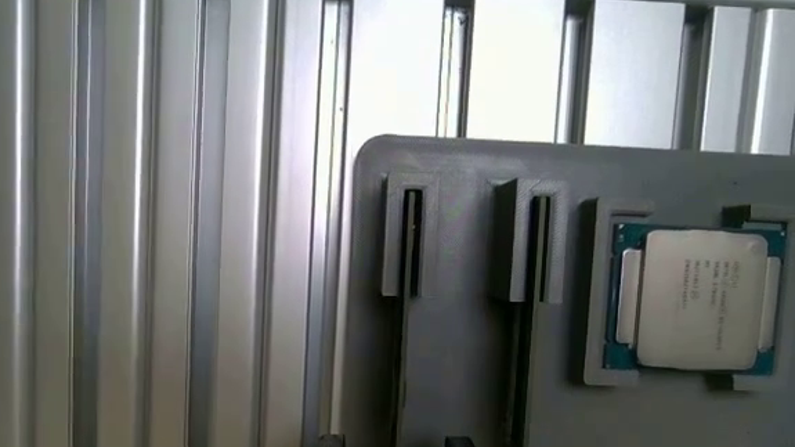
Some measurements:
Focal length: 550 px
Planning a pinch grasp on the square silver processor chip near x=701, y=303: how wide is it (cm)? Looks like 3.8 cm.
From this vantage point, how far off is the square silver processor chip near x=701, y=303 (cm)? The depth is 16.3 cm.
